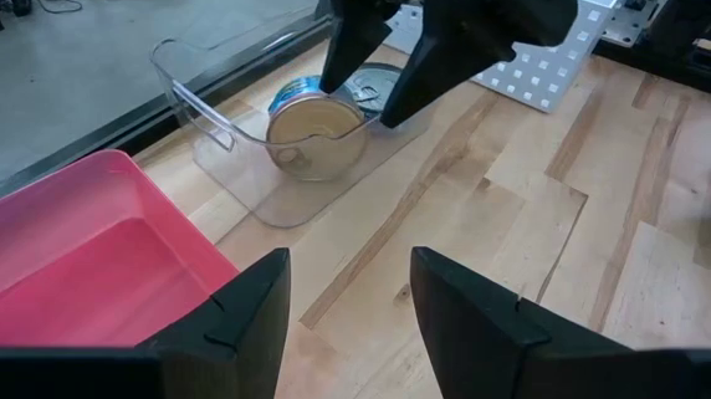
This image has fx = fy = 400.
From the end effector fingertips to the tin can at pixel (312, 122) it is 0.236 m.
